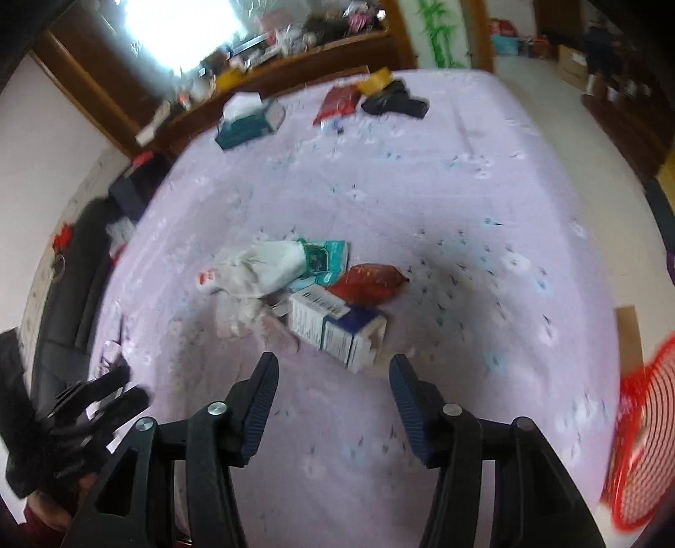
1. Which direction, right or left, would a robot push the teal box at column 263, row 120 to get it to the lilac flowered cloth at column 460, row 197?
Right.
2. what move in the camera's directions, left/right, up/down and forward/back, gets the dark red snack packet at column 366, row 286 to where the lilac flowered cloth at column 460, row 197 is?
Right 11.1 cm, up 9.7 cm and forward 5.0 cm.
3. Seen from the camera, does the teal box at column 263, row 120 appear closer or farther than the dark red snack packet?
Farther.
